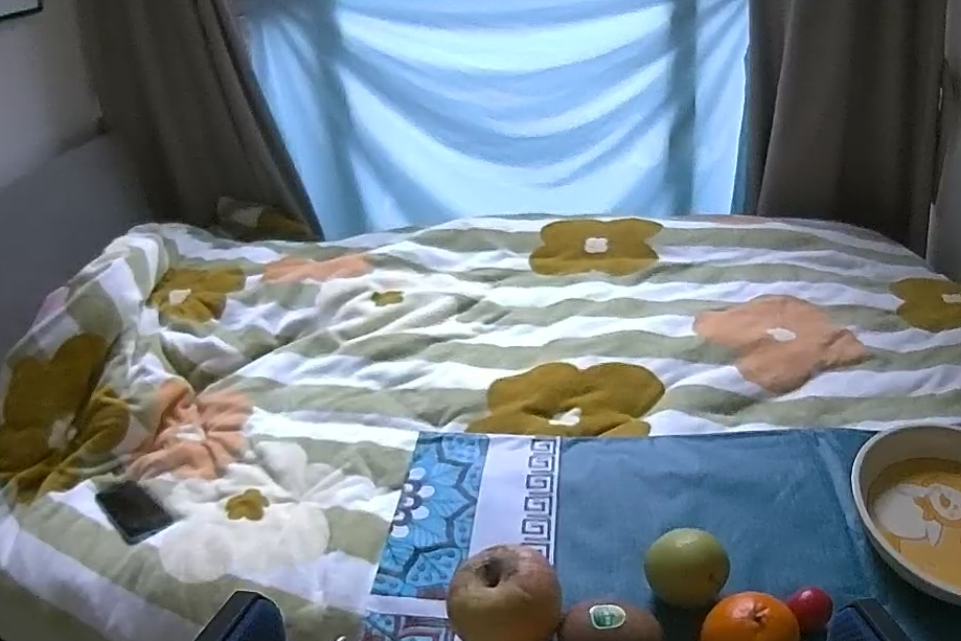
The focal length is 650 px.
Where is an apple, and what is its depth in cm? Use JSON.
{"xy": [502, 597], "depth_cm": 36.0}
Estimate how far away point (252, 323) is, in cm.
110.5
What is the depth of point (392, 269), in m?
1.26
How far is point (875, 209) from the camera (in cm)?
152.3
